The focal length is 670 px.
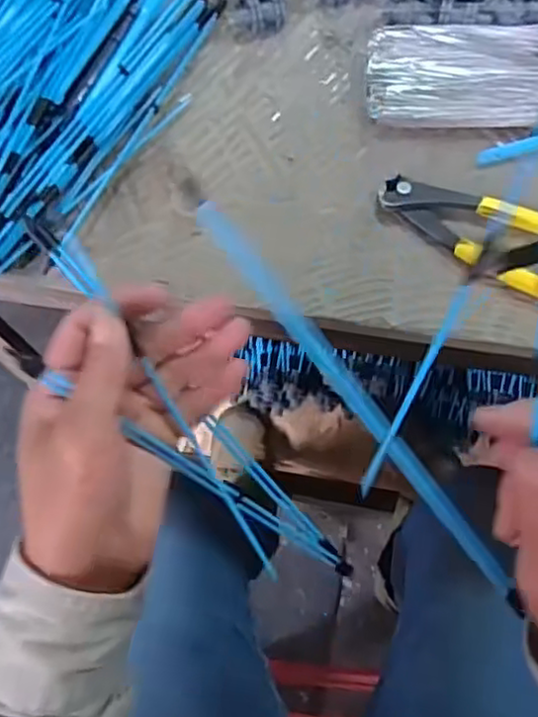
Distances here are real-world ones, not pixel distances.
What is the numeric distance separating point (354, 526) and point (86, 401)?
859 mm

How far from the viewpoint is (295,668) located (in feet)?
3.28

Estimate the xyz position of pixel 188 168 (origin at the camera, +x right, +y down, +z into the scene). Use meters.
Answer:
(-0.055, -0.131, 0.458)

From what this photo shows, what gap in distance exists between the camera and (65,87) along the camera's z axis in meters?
0.44

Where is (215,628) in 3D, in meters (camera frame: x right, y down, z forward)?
(-0.040, 0.204, 0.508)

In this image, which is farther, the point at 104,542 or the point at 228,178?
the point at 228,178

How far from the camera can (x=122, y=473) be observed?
284 millimetres

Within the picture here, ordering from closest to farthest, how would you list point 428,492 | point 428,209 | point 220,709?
1. point 428,492
2. point 428,209
3. point 220,709

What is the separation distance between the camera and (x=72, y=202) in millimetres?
447

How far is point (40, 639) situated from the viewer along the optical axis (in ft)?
0.89

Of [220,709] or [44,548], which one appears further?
[220,709]

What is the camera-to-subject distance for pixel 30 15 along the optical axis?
42.5cm

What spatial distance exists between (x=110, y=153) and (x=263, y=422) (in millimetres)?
563

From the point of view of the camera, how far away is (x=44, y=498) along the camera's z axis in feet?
0.88

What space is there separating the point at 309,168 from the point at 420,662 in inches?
15.25

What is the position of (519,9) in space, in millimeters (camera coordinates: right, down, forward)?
(179, -249, 466)

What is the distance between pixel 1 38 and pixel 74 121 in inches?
2.44

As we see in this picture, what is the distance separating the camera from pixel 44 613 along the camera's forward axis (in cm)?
26.9

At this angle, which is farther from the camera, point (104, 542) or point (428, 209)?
point (428, 209)

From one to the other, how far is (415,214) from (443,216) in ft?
0.06

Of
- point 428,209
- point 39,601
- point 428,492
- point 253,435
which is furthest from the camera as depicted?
point 253,435

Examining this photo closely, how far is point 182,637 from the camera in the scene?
0.50m
